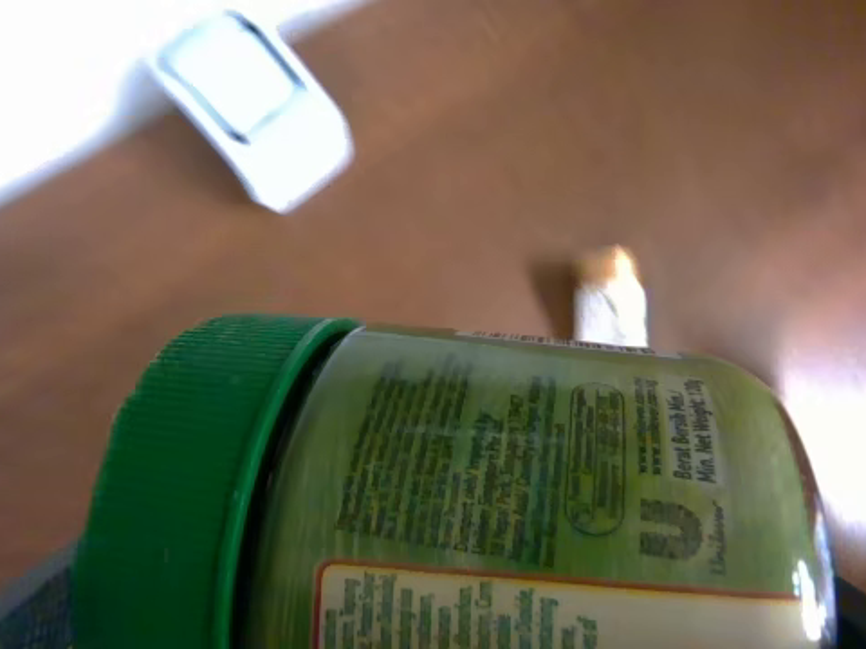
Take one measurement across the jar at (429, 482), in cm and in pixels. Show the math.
Real span ~ 8.8 cm
Opposite edges: (98, 482), (814, 482)
Span in pixels = 814 - 98 = 716 px
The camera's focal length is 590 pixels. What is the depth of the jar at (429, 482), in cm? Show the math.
Distance = focal length * real span / span in pixels = 590 * 8.8 / 716 = 7.3 cm
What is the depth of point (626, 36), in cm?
58.5
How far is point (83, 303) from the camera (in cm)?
47.1
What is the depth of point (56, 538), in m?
0.42
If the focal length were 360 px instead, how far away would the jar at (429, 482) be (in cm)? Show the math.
Distance = focal length * real span / span in pixels = 360 * 8.8 / 716 = 4.4 cm
